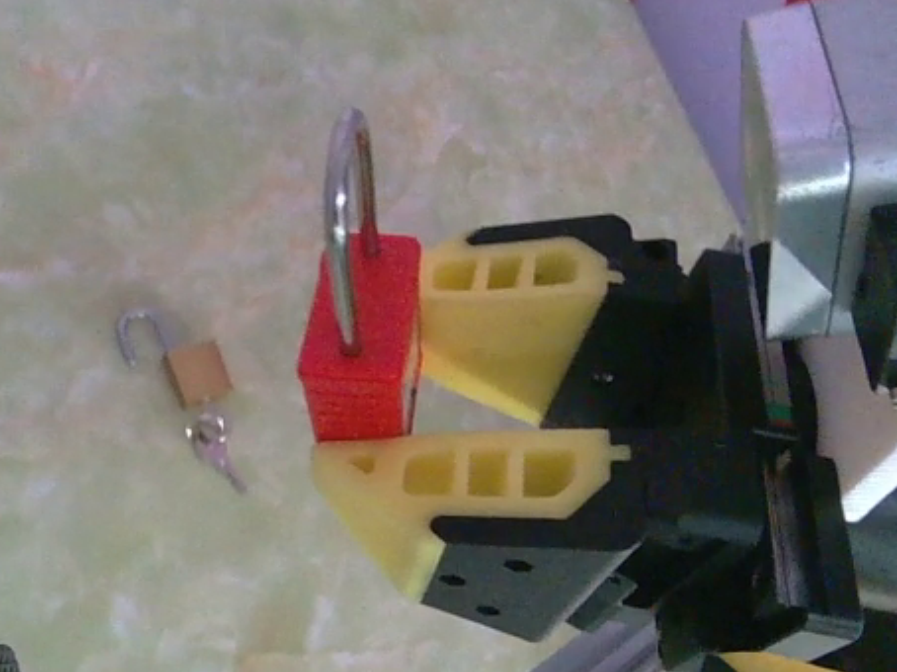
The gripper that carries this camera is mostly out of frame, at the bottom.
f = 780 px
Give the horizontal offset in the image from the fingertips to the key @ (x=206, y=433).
6.9 cm left
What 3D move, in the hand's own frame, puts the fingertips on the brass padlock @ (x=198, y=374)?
7.2 cm left, 8.4 cm down and 23.2 cm forward
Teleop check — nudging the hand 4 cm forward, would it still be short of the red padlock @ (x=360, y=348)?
yes
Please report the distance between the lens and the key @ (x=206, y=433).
about 34.2 cm
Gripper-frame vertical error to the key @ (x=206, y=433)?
10.8 cm down
